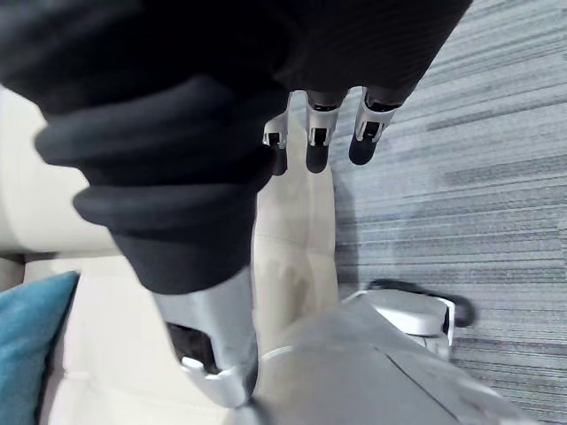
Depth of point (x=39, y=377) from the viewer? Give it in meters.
0.433
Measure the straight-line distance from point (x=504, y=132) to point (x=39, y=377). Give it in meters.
0.964
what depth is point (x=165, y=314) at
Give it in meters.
0.066
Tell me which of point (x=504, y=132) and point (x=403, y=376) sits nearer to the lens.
point (x=403, y=376)
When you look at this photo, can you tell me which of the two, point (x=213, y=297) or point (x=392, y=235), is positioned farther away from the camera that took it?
point (x=392, y=235)
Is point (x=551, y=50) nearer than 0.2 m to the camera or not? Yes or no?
no
